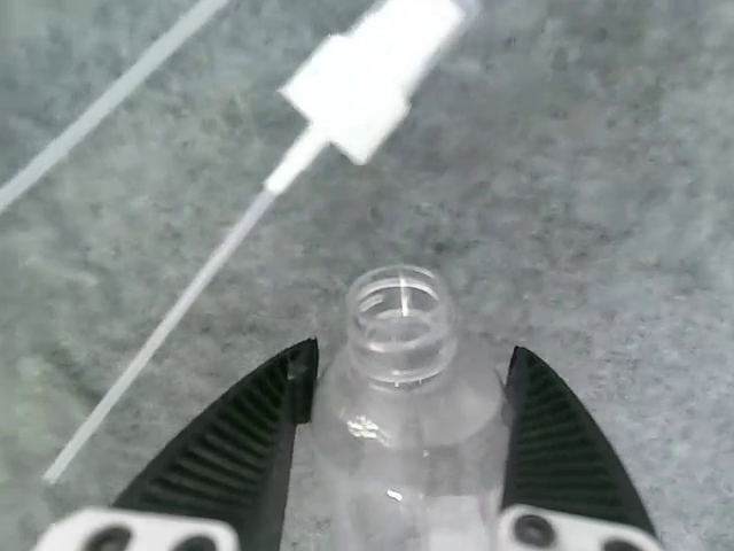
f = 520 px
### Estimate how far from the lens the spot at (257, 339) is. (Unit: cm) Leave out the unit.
14.3

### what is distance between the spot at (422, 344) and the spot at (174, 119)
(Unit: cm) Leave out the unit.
8.2

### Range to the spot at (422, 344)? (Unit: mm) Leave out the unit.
133

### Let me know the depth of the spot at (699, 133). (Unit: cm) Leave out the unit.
13.8

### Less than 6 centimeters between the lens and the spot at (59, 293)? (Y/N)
N

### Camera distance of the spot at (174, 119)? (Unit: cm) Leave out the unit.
12.4

